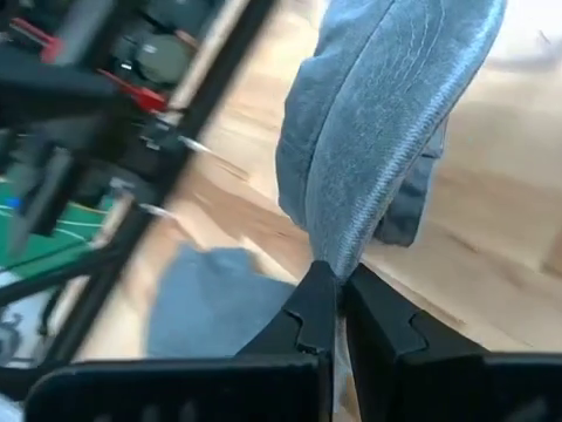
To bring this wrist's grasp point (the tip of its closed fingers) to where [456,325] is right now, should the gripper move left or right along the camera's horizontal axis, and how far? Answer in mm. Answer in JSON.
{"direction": "right", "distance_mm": 81}

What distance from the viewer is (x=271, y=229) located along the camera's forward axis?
36.4 centimetres

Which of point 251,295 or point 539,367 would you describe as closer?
point 539,367

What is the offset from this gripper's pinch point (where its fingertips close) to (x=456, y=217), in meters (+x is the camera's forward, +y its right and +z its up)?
(0.125, 0.093, 0.015)

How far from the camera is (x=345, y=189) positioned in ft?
0.33

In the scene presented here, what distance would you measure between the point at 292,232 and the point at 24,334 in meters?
3.00

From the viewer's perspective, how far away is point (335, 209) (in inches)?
4.12

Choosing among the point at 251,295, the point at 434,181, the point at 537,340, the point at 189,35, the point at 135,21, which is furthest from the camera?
the point at 189,35

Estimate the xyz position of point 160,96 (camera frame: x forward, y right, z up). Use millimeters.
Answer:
(3345, -1025, 982)

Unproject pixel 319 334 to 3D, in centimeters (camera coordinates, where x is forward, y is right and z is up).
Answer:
(6.4, 0.7, -2.1)

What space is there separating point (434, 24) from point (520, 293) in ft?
0.53

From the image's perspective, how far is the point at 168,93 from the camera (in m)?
3.38

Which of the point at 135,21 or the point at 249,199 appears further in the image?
the point at 135,21

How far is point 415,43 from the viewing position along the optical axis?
0.313ft

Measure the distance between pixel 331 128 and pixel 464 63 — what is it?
45 millimetres

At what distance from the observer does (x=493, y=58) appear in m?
0.26

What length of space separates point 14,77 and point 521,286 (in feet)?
0.78

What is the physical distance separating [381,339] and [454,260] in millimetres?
180

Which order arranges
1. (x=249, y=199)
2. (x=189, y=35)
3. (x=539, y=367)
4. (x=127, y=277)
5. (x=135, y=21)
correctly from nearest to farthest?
(x=539, y=367) → (x=249, y=199) → (x=127, y=277) → (x=135, y=21) → (x=189, y=35)

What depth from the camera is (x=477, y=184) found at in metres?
0.23

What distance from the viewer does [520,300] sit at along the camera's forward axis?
0.19 meters

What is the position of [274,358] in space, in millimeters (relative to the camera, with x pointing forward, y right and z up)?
(37, -1, -14)

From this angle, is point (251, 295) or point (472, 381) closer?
point (472, 381)

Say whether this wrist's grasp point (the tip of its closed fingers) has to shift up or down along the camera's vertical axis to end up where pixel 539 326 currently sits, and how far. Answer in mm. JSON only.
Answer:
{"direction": "down", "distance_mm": 38}

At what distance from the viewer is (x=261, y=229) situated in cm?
37.4

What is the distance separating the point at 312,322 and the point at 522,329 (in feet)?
0.56

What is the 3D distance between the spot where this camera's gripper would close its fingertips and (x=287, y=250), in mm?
229
